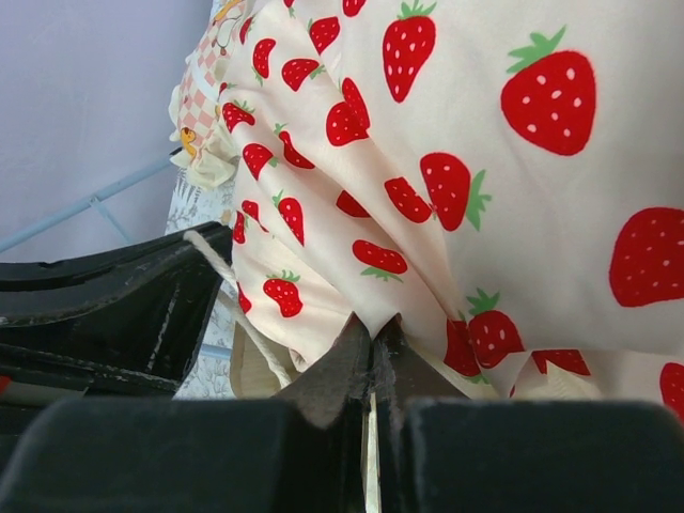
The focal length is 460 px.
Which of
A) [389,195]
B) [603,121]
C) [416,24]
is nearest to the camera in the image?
[603,121]

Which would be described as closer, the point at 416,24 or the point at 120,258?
the point at 416,24

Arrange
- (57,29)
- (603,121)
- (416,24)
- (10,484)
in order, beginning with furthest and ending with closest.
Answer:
(57,29) → (416,24) → (603,121) → (10,484)

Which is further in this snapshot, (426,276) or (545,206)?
(426,276)

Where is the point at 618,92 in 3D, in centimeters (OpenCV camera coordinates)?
(4.8, -2.8, 7.6)

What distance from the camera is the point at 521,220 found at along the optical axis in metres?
0.096

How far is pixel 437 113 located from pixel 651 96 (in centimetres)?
4.2

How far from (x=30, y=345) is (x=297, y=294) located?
0.098 metres

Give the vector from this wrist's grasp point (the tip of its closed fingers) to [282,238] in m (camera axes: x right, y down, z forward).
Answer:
(-0.029, -0.026, 0.002)

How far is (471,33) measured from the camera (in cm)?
9.2

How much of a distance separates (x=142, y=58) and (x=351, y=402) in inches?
28.31

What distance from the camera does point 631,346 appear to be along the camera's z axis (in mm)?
93

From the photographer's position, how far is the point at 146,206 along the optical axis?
0.706 meters

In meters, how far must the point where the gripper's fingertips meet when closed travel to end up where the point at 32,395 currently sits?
0.124

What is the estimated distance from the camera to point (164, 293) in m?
0.216

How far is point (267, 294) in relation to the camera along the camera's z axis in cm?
16.9

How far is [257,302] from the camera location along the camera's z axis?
174mm

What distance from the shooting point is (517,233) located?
97mm

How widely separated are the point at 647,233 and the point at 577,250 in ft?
0.042

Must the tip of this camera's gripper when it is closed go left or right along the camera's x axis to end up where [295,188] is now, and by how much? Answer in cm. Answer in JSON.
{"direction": "left", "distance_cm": 2.4}

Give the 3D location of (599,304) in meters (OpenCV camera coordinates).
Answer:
(0.053, 0.010, 0.091)

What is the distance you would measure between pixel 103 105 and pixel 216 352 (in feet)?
1.220

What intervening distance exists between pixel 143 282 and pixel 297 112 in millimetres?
104

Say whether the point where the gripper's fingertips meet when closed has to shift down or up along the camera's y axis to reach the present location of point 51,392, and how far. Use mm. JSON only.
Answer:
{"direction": "down", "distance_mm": 29}

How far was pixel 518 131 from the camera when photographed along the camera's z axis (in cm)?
9.0

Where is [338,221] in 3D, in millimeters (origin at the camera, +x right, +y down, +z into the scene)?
(-1, -10, 133)
